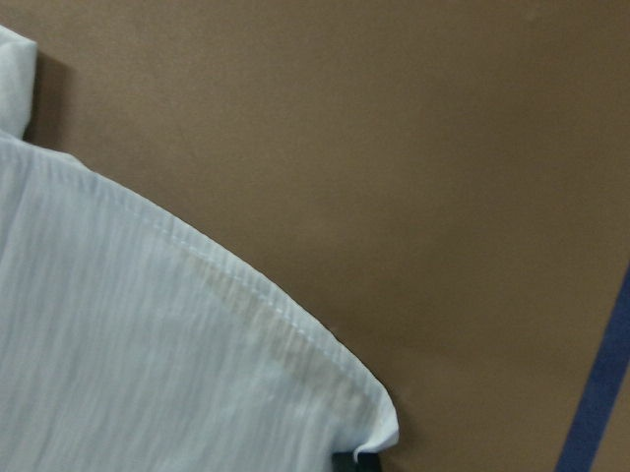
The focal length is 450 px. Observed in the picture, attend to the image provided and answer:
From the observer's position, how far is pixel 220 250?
161 mm

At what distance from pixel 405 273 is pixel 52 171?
128 millimetres

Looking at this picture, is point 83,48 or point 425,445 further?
point 83,48

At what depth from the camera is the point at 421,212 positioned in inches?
6.10

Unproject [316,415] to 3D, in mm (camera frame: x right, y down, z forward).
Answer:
(0, 61, 154)

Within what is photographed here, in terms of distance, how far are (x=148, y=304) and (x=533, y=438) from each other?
138 mm

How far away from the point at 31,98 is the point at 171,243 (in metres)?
0.079

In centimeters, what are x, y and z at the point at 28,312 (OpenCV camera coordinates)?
(-10.5, 2.8, 16.6)

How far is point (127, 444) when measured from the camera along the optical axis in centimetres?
16.1

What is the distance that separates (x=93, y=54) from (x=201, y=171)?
2.47 inches

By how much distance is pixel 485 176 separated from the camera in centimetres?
15.3

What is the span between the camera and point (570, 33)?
15.1 centimetres

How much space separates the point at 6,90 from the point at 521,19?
18.5 cm

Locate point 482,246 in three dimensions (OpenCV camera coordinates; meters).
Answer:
(0.056, 0.004, 0.152)

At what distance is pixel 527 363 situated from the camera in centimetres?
14.9

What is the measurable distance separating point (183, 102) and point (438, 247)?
10.5 centimetres

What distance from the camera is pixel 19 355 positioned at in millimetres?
166

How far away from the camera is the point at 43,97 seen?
0.174 meters

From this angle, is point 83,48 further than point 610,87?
Yes

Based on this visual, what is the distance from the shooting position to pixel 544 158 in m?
0.151
